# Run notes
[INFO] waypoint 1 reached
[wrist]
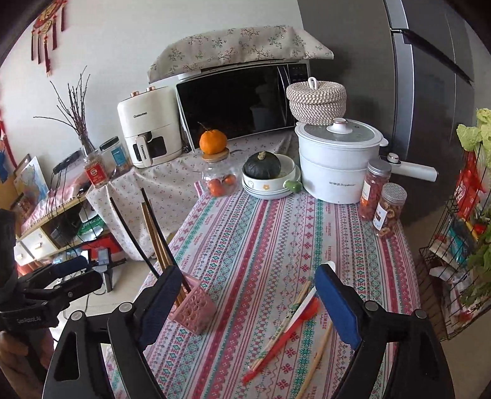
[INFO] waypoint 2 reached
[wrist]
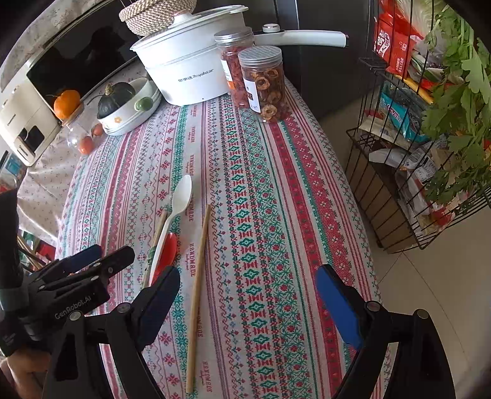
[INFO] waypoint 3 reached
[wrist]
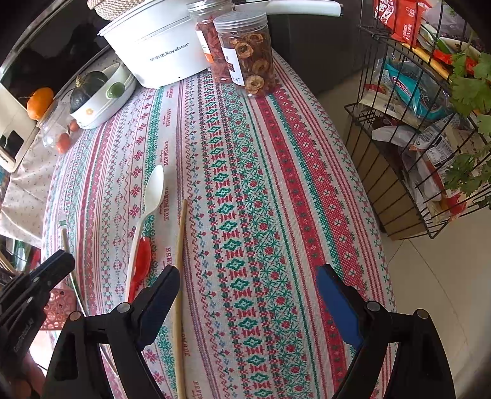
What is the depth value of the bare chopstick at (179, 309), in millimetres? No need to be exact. 153 millimetres
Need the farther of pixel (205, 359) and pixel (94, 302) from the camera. pixel (94, 302)
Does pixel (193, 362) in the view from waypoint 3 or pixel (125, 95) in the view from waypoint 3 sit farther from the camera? pixel (125, 95) in the view from waypoint 3
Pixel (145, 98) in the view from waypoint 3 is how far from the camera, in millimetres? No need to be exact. 300 millimetres
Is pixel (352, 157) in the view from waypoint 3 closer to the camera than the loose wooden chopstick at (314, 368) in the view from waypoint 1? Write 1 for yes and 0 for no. 0
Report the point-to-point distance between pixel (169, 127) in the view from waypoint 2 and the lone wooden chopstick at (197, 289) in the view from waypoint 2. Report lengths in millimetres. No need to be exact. 300 millimetres
